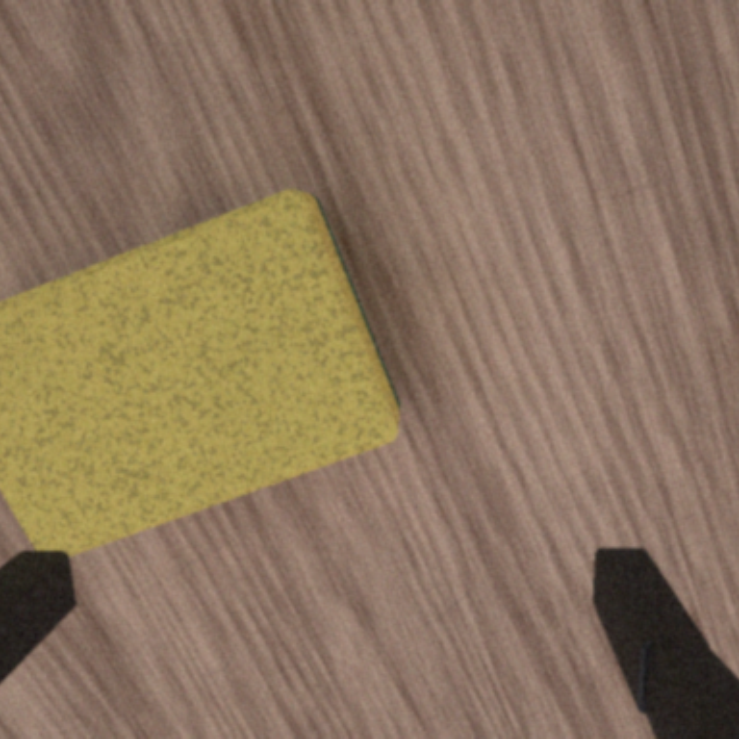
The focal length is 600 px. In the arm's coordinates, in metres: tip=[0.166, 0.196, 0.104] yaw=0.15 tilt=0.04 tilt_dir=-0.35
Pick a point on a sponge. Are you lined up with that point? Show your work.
Sponge: at (170, 376)
Spot straight below the gripper: (364, 440)
Gap right in the picture: about -0.042 m
Gap up in the picture: about 0.027 m
Picture right, in the arm's axes = (cos(yaw), sin(yaw)) = (cos(0.15), sin(0.15)) = (0.989, 0.149)
Picture up, in the arm's axes = (-sin(yaw), cos(yaw)) = (-0.149, 0.989)
Move = gap right * picture right + gap up * picture up = -0.042 * (0.989, 0.149) + 0.027 * (-0.149, 0.989) = (-0.046, 0.020) m
New position = tip + move = (0.166, 0.196) + (-0.046, 0.020) = (0.120, 0.216) m
Distance to move = sqrt((-0.046)^2 + 0.020^2) = 0.050 m
Lined up (within 0.02 m)? 0.050 >= 0.02, so no
